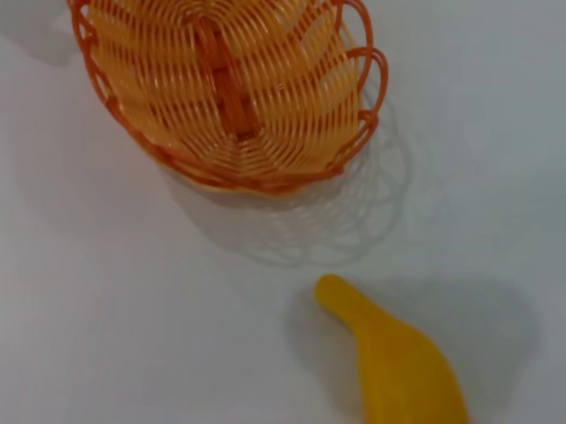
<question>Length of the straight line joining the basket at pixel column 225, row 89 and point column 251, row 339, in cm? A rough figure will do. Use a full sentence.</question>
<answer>The vector from the basket at pixel column 225, row 89 to point column 251, row 339 has a length of 12 centimeters.</answer>
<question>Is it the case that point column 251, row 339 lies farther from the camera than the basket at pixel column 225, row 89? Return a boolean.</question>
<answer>False</answer>
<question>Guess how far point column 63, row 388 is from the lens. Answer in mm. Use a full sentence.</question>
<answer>Point column 63, row 388 has a depth from the camera of 199 millimeters.</answer>
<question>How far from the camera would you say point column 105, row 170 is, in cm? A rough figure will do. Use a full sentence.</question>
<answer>From the lens, point column 105, row 170 is about 24 centimeters away.</answer>
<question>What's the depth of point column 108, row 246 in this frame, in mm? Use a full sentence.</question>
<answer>From the viewpoint of this photo, point column 108, row 246 is 226 millimeters away.</answer>
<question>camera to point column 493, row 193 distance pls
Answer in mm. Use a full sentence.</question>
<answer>Point column 493, row 193 has a depth from the camera of 256 millimeters.</answer>
